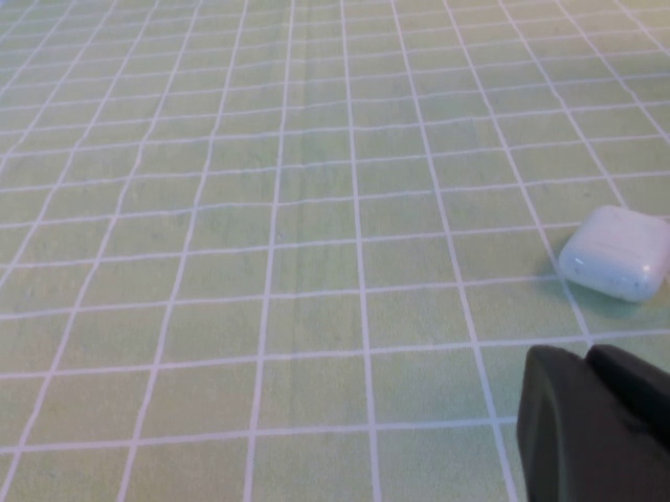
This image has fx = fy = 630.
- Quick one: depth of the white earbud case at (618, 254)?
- Somewhere near 0.288 m.
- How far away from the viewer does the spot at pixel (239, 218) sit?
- Approximately 0.370 m.
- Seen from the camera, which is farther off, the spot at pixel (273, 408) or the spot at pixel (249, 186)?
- My answer is the spot at pixel (249, 186).
